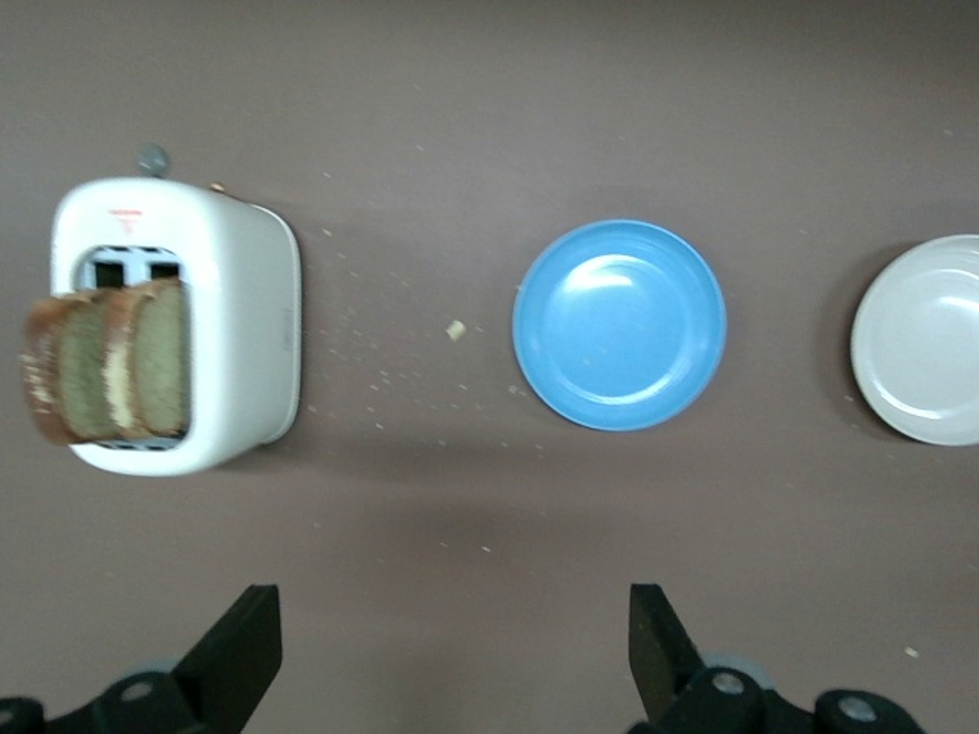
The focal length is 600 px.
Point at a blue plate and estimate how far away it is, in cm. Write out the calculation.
Position in the image: (620, 324)
Opposite edges: (513, 326), (725, 326)
Apparent size = 725 - 513 = 212 px
Physical size ≈ 20.0 cm
Distance from the camera = focal length * physical size / apparent size = 600 * 20.0 / 212 = 56.6 cm
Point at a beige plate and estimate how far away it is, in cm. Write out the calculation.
Position in the image: (924, 340)
Opposite edges: (913, 248), (913, 438)
Apparent size = 438 - 248 = 190 px
Physical size ≈ 17.9 cm
Distance from the camera = focal length * physical size / apparent size = 600 * 17.9 / 190 = 56.5 cm
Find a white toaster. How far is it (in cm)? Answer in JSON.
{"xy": [230, 337], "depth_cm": 44.3}
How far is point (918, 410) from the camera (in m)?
0.564
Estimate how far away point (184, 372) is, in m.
0.432
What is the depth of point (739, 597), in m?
0.607
